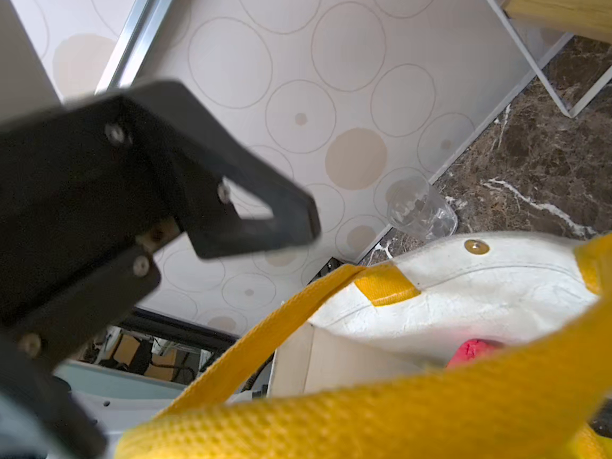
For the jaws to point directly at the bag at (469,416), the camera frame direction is up.
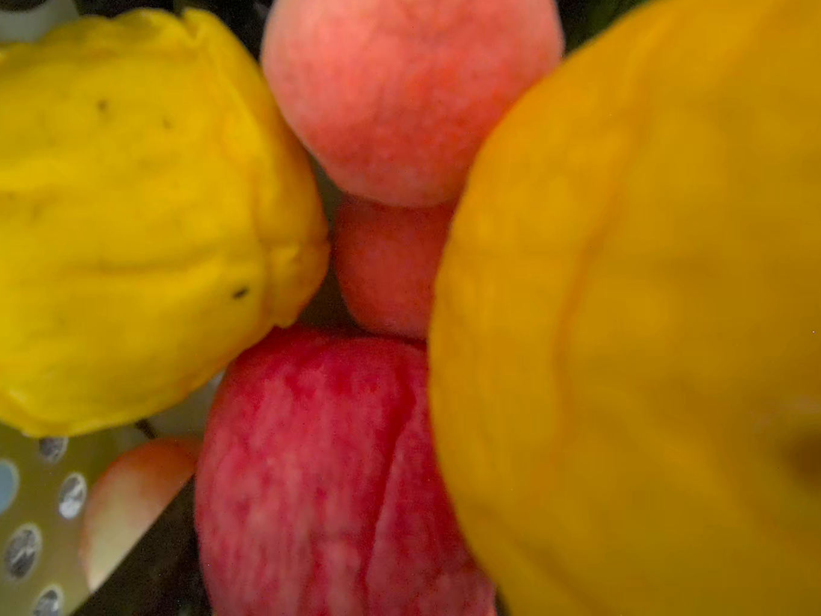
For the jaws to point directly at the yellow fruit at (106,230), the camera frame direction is up.
